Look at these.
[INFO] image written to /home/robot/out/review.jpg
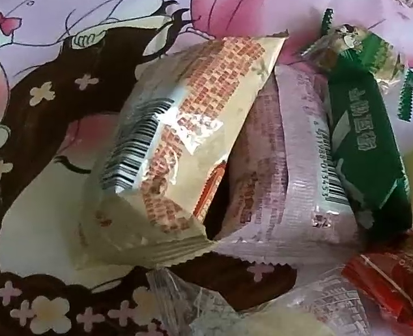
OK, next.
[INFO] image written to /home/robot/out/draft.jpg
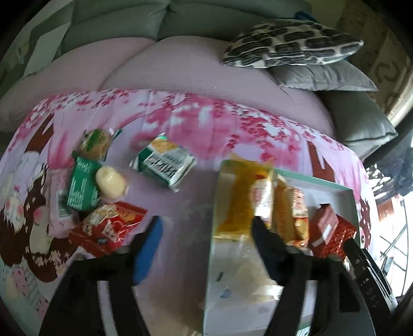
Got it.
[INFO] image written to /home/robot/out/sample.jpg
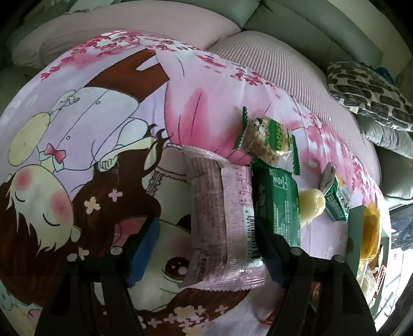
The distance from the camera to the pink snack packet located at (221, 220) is 9.4cm.
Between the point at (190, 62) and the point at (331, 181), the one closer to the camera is the point at (331, 181).
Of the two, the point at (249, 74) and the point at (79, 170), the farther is the point at (249, 74).
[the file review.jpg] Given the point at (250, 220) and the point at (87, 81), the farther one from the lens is the point at (87, 81).
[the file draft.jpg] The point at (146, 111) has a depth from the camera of 25.2cm.
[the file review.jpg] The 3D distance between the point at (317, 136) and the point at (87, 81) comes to 11.0cm.
